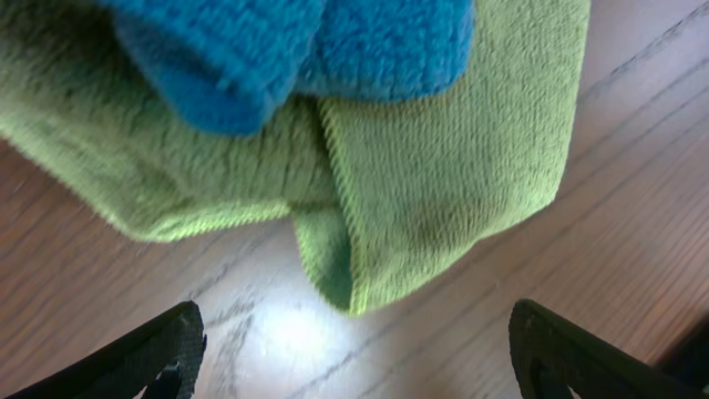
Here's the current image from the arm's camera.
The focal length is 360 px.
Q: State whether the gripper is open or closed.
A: The gripper is open, with its two fingers spread wide apart.
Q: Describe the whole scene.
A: A green cloth and a blue cloth lie crumpled together on a brown wooden surface, with the blue one on top at the upper edge of the view. Two dark gripper fingers reach in from the bottom left and bottom right corners. Light reflects off the surface near the bottom, and the image is slightly blurry.
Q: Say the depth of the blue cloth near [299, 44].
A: Approximately 6.8 cm.
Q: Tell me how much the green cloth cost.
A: I can't tell what the green cloth cost from a photo.
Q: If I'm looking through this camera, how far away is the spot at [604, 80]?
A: Approximately 15.9 cm.
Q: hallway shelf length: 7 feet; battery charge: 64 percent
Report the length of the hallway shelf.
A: The hallway shelf is 7 feet long.
